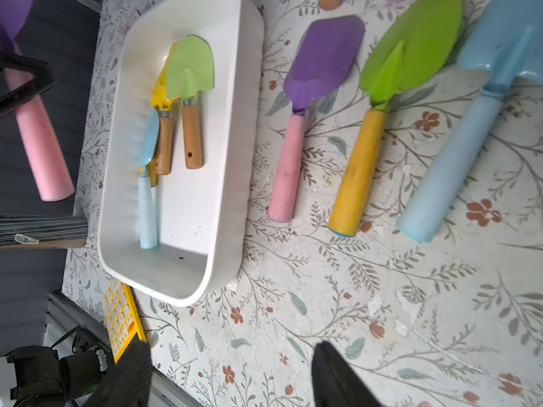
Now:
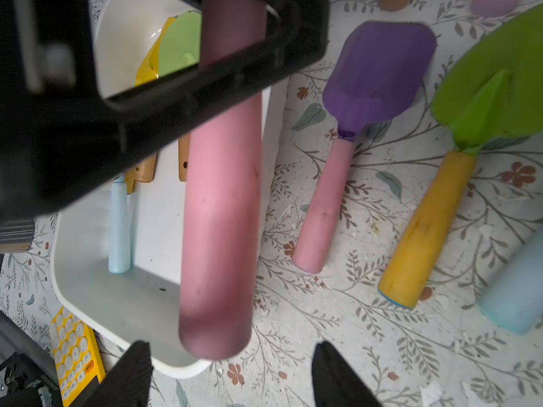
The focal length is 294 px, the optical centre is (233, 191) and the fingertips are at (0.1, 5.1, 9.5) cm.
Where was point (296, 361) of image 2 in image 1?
[278, 297]
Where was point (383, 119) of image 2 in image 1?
[324, 94]
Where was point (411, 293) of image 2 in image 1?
[348, 224]
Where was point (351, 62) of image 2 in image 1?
[300, 54]
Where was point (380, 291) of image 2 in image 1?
[331, 229]
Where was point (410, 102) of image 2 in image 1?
[345, 78]
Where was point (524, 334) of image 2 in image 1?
[427, 241]
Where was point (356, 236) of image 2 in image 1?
[316, 191]
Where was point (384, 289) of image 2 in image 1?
[330, 224]
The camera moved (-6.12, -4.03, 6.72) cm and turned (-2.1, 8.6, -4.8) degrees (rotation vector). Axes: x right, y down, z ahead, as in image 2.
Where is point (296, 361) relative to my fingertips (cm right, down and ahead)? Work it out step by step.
Same point in image 1: (278, 297)
Lens distortion: small
Without the rotation = (278, 297) rotated by (2.1, -8.6, 4.8) degrees = (225, 286)
Disparity in y = 286 - 361 = -75 px
Pixels from centre = 286 - 191 = 95 px
Depth = (focal length · move down - pixels from centre · move ahead) / disparity = (294 · (-4.03) - 95 · 6.72) / (-75) = (-1184.82 - 638.4) / (-75) = -1823.22 / (-75) = 24.3 cm
Right of the camera ≈ 5.2 cm
Down from the camera ≈ 13.2 cm
Offset = (right, down, depth) - fingertips = (5.2, 13.2, 24.3) - (0.1, 5.1, 9.5) = (5.1, 8.1, 14.8) cm
Would the fingertips close on that exact spot? no
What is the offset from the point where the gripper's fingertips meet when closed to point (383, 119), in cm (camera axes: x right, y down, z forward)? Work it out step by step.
Same point in image 1: (324, 94)
Lens distortion: small
Without the rotation = (324, 94) rotated by (2.1, -8.6, 4.8) degrees = (286, 92)
Disparity in x = 286 - 383 = -97 px
Pixels from centre = 286 - 233 = 53 px
Depth = (focal length · move right - pixels from centre · move ahead) / disparity = (294 · (-6.12) - 53 · 6.72) / (-97) = (-1799.28 - 356.16) / (-97) = -2155.44 / (-97) = 22.2 cm
Right of the camera ≈ 11.3 cm
Down from the camera ≈ -5.1 cm
Offset = (right, down, depth) - fingertips = (11.3, -5.1, 22.2) - (0.1, 5.1, 9.5) = (11.2, -10.2, 12.7) cm
Would the fingertips close on that exact spot? no
